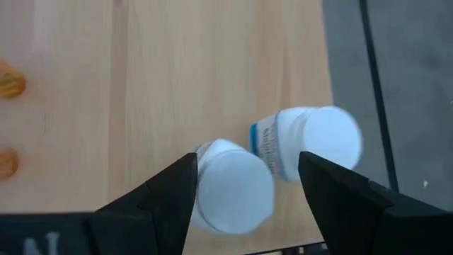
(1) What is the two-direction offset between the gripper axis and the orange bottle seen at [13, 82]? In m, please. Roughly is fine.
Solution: 0.26 to the left, 0.01 up
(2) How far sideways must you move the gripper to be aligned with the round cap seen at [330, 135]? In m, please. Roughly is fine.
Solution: 0.05 to the right
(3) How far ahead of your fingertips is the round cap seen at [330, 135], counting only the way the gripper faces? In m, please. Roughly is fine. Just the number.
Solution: 0.02
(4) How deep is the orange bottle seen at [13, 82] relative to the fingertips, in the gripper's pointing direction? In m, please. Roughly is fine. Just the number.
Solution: 0.18
